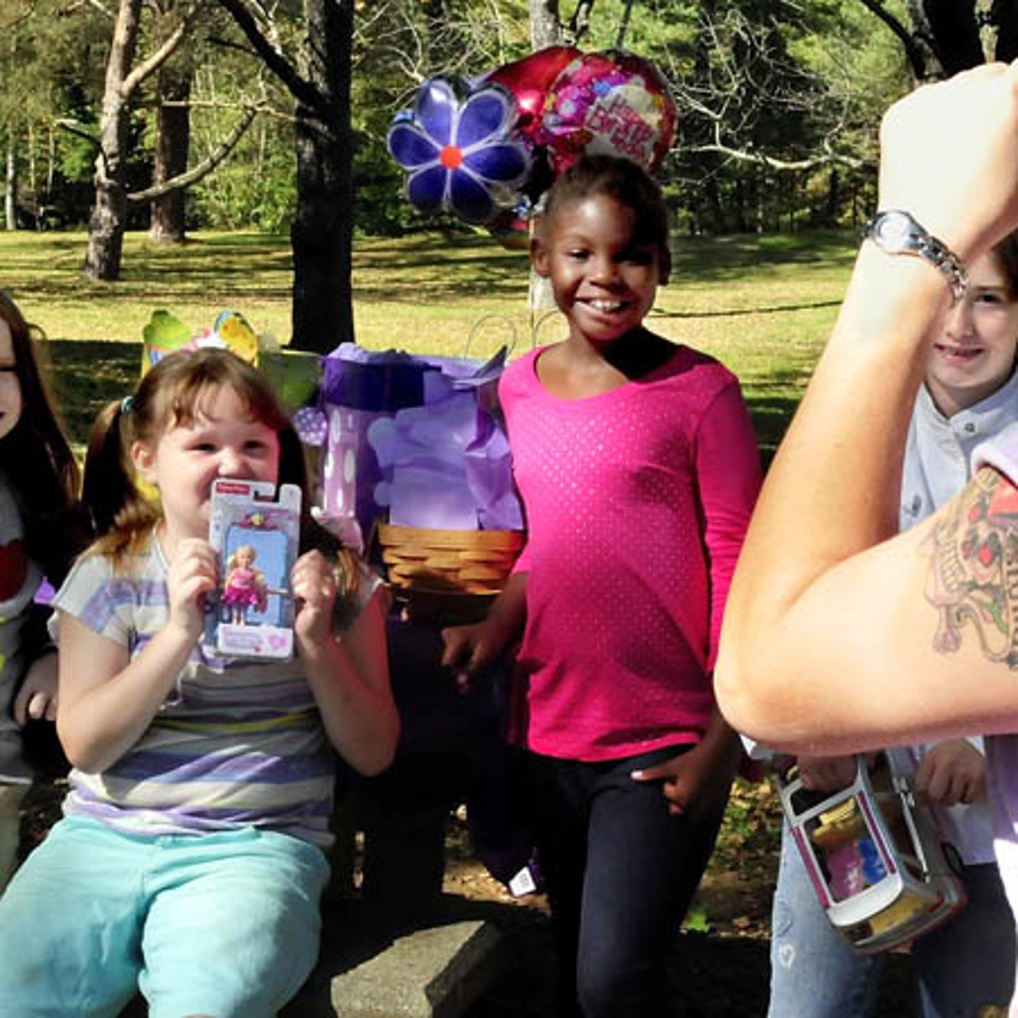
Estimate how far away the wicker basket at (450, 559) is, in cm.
324.8
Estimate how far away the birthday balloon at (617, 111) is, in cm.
382.8
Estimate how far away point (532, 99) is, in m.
4.09
